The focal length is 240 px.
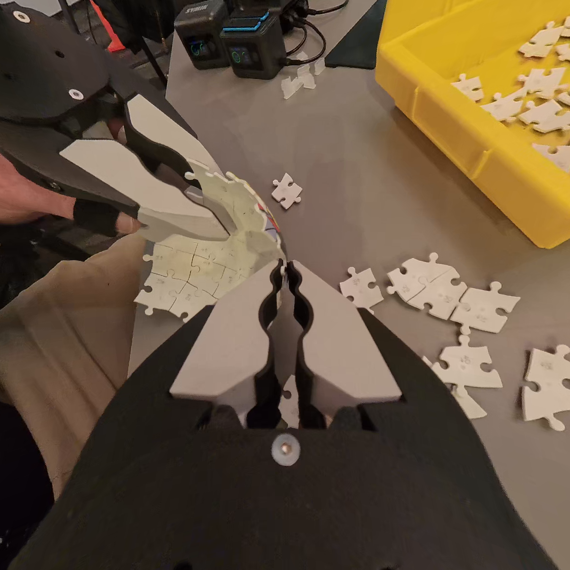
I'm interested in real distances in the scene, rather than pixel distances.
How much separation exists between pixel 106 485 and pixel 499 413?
0.181 meters

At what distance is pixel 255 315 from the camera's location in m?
0.090

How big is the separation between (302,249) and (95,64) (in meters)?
0.170

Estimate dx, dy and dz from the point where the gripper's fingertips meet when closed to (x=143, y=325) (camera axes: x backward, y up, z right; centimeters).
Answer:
(-6.7, -5.2, -13.0)

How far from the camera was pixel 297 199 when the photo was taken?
0.224 m

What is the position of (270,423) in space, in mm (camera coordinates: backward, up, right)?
(-162, -93, -10)

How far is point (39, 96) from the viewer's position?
116 mm

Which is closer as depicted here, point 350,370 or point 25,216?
point 350,370

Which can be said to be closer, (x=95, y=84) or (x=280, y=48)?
(x=95, y=84)

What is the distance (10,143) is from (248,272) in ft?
0.445

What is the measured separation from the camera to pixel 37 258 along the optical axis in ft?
4.691

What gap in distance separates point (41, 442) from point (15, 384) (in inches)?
2.65

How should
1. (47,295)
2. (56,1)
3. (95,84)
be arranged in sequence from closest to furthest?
1. (95,84)
2. (47,295)
3. (56,1)

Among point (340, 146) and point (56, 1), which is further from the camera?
point (56, 1)

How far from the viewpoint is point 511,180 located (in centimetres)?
13.8

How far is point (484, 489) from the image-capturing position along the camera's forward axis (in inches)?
1.88

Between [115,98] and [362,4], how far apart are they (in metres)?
0.415

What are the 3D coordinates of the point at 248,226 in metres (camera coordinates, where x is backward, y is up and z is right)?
(-0.162, 0.040, -0.025)

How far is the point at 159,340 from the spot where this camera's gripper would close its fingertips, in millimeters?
139

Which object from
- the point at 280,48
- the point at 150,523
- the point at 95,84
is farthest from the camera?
the point at 280,48

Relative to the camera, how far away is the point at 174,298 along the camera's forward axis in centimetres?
19.0

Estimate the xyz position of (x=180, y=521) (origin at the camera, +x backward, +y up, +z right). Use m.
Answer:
(-0.040, -0.040, -0.018)

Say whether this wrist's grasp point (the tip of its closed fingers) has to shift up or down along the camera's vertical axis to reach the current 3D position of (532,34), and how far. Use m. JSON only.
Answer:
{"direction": "up", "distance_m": 0.217}

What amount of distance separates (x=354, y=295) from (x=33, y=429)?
29.1 cm

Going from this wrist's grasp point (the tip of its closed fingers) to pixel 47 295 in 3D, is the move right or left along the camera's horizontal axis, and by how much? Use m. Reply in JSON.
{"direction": "left", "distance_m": 0.281}

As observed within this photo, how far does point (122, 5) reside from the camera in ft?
3.565

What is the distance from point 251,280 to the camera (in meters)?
0.111
